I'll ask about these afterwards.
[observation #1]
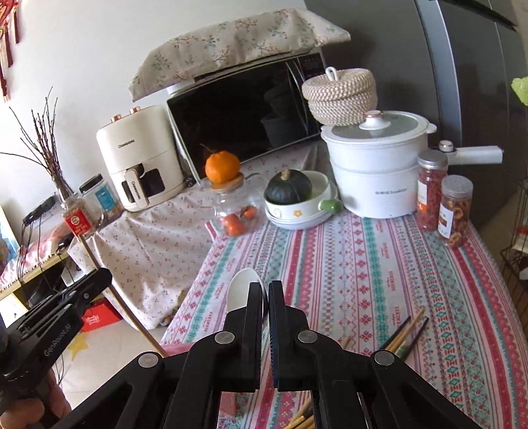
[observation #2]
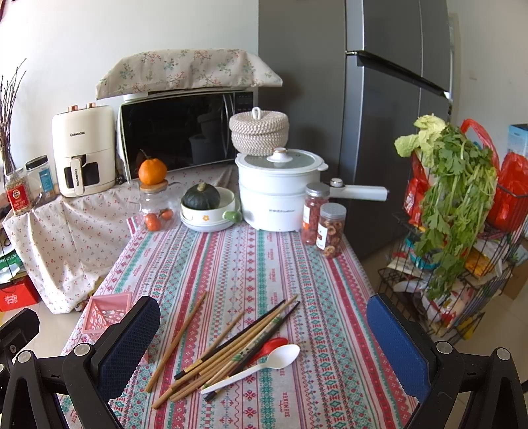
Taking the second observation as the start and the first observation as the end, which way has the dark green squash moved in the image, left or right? Right
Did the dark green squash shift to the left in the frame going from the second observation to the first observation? No
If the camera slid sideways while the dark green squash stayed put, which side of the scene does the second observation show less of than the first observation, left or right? Left
